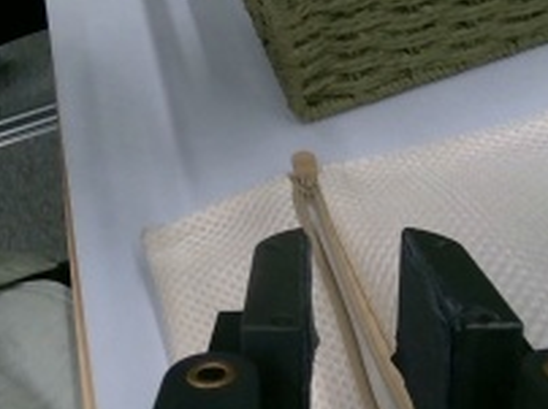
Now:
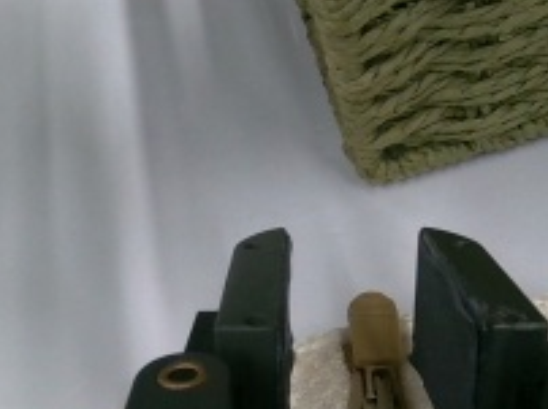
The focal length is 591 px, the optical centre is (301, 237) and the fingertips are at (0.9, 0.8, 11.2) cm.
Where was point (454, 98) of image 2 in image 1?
[341, 68]
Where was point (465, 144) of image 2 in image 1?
[350, 97]
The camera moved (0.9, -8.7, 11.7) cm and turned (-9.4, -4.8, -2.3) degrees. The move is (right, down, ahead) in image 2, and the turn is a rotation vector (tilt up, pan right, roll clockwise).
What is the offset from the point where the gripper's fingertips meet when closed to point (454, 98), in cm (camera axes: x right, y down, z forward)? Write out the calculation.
In image 1: (341, 68)
Lens distortion: small
Corrected for the turn = (341, 68) rotated by (9.4, 4.8, 2.3) degrees = (405, -43)
Shift in y = -43 - 98 = -141 px
Pixels from centre = -43 - 237 = -280 px
Depth = (focal length * move down - pixels from centre * move ahead) / shift = (591 * (-8.7) - (-280) * 11.7) / (-141) = (-5141.7 - (-3276)) / (-141) = -1865.7 / (-141) = 13.2 cm
Right of the camera = (x - centre x) * depth / focal length = (454 - 301) * 13.2 / 591 = 3.4 cm
Down from the camera = (y - centre y) * depth / focal length = (98 - 237) * 13.2 / 591 = -3.1 cm
Offset = (right, down, depth) - fingertips = (3.4, -3.1, 13.2) - (0.9, 0.8, 11.2) = (2.5, -3.9, 2.0) cm
Between the fingers? no
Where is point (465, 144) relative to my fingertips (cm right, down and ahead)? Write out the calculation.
In image 1: (350, 97)
Lens distortion: small
Corrected for the turn = (350, 97) rotated by (9.4, 4.8, 2.3) degrees = (413, -10)
Shift in y = -10 - 144 = -154 px
Pixels from centre = -10 - 237 = -247 px
Depth = (focal length * move down - pixels from centre * move ahead) / shift = (591 * (-8.7) - (-247) * 11.7) / (-154) = (-5141.7 - (-2889.9)) / (-154) = -2251.8 / (-154) = 14.6 cm
Right of the camera = (x - centre x) * depth / focal length = (465 - 301) * 14.6 / 591 = 4.1 cm
Down from the camera = (y - centre y) * depth / focal length = (144 - 237) * 14.6 / 591 = -2.3 cm
Offset = (right, down, depth) - fingertips = (4.1, -2.3, 14.6) - (0.9, 0.8, 11.2) = (3.2, -3.1, 3.4) cm
Between the fingers? no
